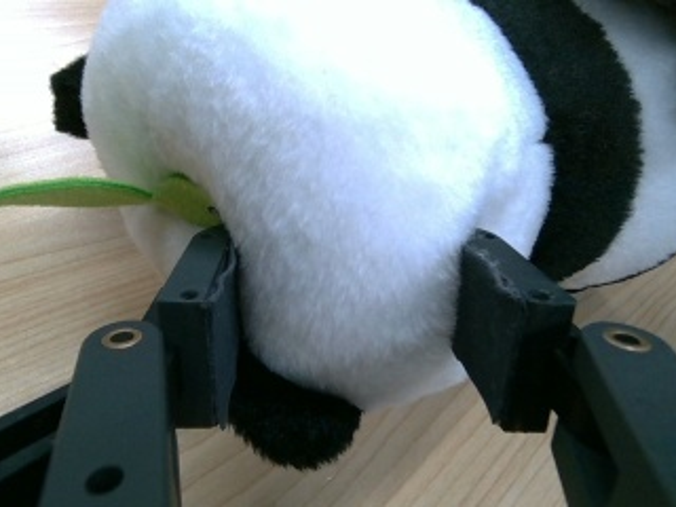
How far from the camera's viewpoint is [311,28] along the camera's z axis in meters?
0.082

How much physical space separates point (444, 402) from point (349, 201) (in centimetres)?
11.9

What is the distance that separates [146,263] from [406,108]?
0.393 feet

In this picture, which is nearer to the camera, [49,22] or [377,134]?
[377,134]

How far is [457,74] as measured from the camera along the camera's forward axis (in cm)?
9.0

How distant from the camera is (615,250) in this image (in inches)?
5.72

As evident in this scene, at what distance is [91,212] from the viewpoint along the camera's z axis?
0.170 metres

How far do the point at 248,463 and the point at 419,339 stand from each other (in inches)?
3.05

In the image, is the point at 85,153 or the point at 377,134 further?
the point at 85,153

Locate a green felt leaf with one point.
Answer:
(70, 193)

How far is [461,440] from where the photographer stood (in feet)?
0.549

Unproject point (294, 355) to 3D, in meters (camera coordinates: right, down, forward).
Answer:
(-0.009, 0.020, 0.090)

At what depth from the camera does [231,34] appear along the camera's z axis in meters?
0.081

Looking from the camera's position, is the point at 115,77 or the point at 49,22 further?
the point at 49,22

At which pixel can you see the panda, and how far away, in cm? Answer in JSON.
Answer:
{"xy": [324, 180], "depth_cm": 8.1}

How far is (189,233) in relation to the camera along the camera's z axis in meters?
0.107

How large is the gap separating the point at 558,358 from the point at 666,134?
99 mm

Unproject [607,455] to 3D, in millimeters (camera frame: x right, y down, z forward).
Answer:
(37, 28, 67)

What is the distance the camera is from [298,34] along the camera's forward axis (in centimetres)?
8.2
